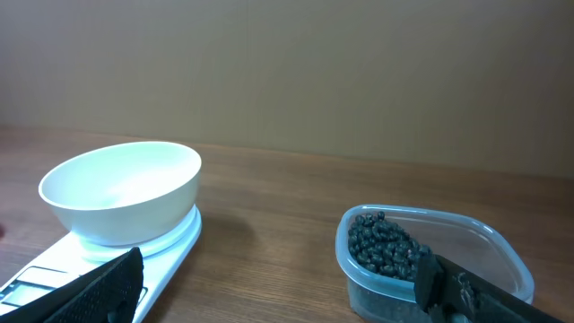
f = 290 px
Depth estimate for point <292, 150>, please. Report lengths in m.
About 0.649 metres
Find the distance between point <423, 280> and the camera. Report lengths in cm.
About 9.4 centimetres
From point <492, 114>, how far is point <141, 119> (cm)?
About 75.0 centimetres
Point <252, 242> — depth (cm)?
About 37.7 centimetres
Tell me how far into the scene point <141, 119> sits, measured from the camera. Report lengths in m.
About 0.698 metres
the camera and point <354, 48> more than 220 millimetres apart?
Yep
